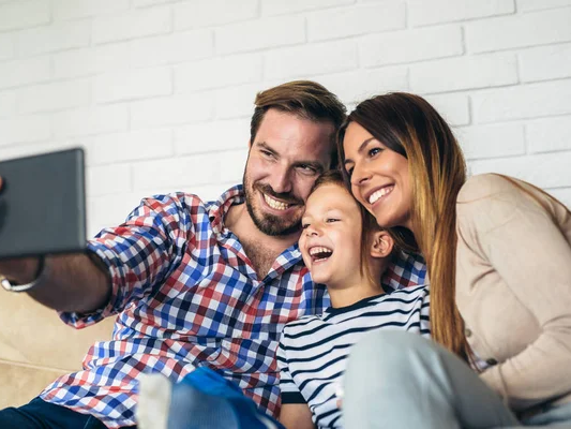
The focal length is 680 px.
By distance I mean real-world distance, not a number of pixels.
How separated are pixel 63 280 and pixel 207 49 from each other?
1163 millimetres

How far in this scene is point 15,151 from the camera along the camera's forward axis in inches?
91.5

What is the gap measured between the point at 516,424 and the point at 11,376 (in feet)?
4.24

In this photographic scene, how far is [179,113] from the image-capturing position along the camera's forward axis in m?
2.11

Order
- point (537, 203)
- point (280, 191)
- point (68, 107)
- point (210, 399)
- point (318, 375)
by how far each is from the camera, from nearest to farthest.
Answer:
1. point (210, 399)
2. point (537, 203)
3. point (318, 375)
4. point (280, 191)
5. point (68, 107)

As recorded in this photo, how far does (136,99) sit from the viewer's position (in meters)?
2.17

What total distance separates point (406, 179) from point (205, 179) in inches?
31.5

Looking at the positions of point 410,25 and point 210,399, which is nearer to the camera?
point 210,399

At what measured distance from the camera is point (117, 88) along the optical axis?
2200mm

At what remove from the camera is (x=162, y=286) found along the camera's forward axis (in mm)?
1609

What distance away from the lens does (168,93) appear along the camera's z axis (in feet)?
6.99

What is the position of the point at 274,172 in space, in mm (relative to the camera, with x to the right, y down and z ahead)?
(-27, -109, 1746)

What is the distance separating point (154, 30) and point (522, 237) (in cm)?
149

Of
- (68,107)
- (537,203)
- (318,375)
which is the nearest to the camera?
(537,203)

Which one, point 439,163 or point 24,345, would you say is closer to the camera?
point 439,163

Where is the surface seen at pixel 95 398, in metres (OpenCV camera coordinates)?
(-0.42, 0.40, 1.50)

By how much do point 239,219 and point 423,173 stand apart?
1.89 feet

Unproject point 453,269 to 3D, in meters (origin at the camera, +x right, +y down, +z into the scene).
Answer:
(0.31, 0.10, 1.26)

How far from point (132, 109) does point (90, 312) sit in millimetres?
1041

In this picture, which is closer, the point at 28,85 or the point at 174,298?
the point at 174,298

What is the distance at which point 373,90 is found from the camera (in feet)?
6.29

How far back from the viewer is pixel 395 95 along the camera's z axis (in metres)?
1.54

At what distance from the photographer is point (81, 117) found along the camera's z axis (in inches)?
88.1
